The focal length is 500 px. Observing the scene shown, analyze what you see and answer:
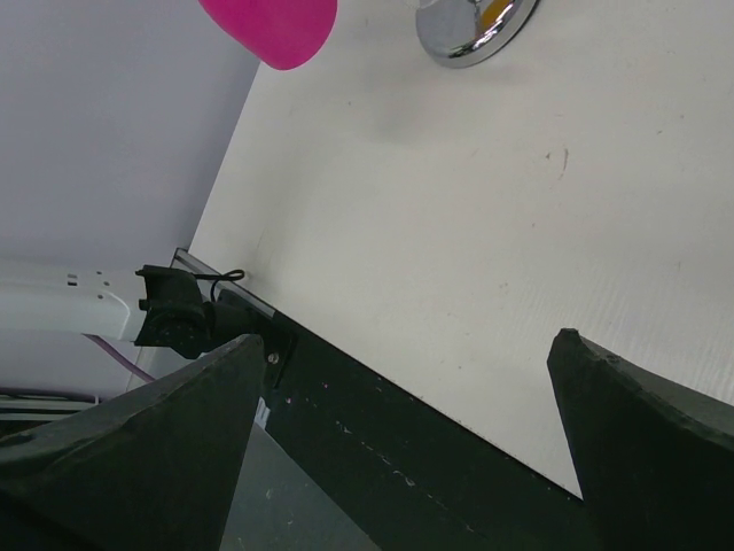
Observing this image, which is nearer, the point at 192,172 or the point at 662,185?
the point at 662,185

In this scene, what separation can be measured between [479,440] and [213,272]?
52.7cm

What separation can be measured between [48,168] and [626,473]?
862mm

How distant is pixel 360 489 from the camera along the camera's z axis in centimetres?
46.0

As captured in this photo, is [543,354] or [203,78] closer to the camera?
[543,354]

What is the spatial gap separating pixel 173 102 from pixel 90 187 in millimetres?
185

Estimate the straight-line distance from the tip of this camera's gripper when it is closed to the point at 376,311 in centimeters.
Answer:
35.5

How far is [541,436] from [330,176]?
1.323 feet

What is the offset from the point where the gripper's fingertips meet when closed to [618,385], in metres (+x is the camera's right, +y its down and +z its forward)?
(0.039, 0.003, -0.052)

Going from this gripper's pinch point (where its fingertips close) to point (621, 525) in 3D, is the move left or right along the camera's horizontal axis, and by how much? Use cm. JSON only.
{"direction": "right", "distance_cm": 4.0}

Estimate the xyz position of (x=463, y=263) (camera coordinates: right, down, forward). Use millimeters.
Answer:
(88, -11, 439)

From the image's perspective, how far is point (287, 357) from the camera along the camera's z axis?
0.588 m

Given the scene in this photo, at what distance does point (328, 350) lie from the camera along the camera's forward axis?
0.542m

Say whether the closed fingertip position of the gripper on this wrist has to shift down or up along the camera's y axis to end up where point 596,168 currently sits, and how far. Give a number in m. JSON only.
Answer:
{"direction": "up", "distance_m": 0.103}

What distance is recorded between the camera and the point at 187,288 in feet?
1.936

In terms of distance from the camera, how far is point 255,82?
0.850 m

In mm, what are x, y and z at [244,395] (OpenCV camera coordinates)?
(-32, 32, 134)

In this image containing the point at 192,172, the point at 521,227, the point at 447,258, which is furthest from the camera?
the point at 192,172

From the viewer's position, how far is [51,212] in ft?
2.560

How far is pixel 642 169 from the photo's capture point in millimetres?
343

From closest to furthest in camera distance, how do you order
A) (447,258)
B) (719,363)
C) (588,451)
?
(588,451) → (719,363) → (447,258)

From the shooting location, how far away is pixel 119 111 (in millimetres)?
787

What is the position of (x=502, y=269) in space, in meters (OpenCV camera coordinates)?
(0.115, -0.005, 0.407)

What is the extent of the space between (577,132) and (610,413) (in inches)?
13.58

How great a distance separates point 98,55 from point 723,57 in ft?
2.567

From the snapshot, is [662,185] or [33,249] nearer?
[662,185]

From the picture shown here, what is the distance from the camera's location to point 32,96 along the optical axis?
723 millimetres
